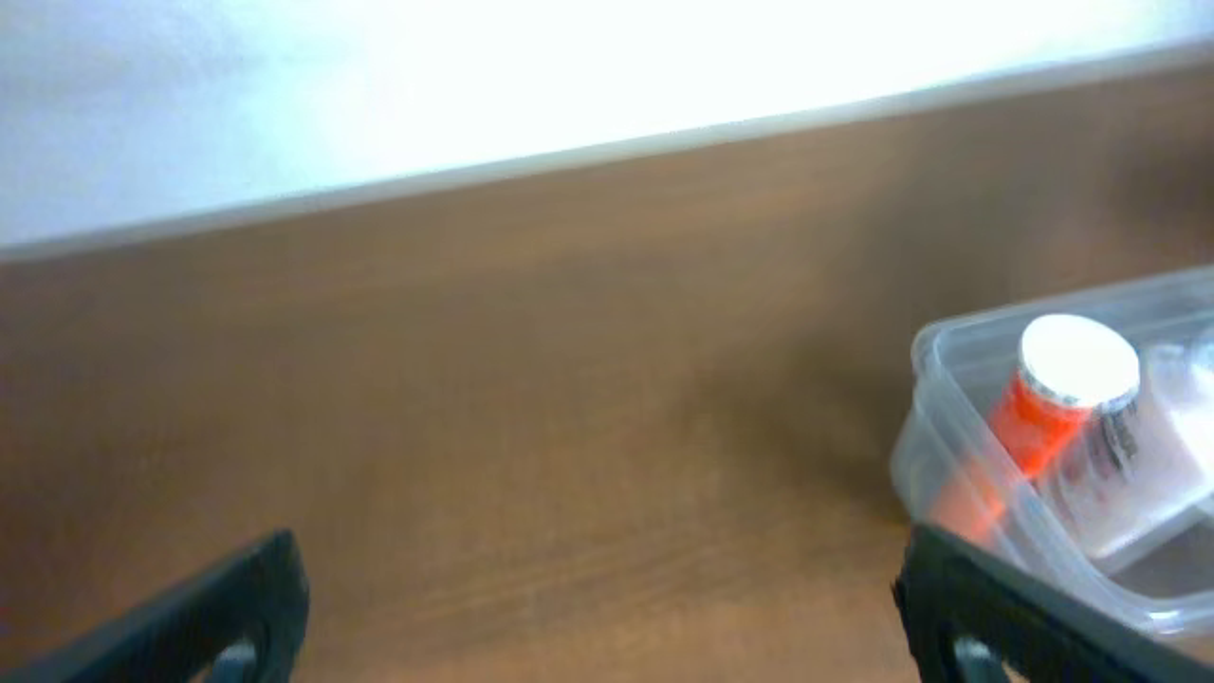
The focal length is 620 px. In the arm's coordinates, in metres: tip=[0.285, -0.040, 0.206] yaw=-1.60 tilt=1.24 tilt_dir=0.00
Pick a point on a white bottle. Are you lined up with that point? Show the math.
White bottle: at (1127, 484)
Spot straight below the gripper: below the picture
Offset right in the picture ≈ 0.215 m
Offset up in the picture ≈ 0.100 m
Picture right, in the arm's axes = (cos(yaw), sin(yaw)) = (cos(-1.60), sin(-1.60)) = (-0.029, -1.000)
Picture up, in the arm's axes = (-sin(yaw), cos(yaw)) = (1.000, -0.029)
Move = offset right · picture right + offset up · picture up = 0.215 · (-0.029, -1.000) + 0.100 · (1.000, -0.029) = (0.094, -0.218) m
Goal = tip + move = (0.285, -0.040) + (0.094, -0.218) = (0.379, -0.258) m
Distance to move = √(0.094² + (-0.218)²) = 0.237 m
Lined up (within 0.02 m)? 0.237 ≥ 0.02, so no
